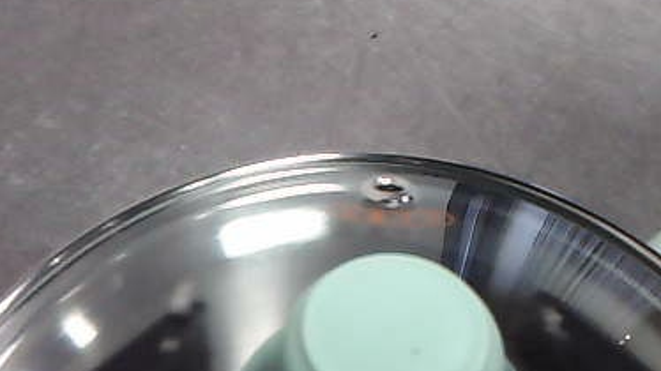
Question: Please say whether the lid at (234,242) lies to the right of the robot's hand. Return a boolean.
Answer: False

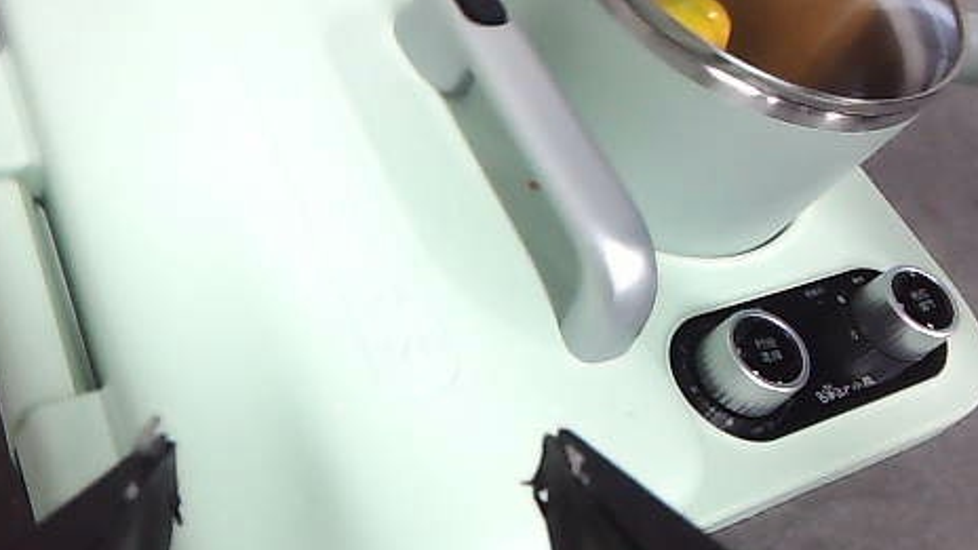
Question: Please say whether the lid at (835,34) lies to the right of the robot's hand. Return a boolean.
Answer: True

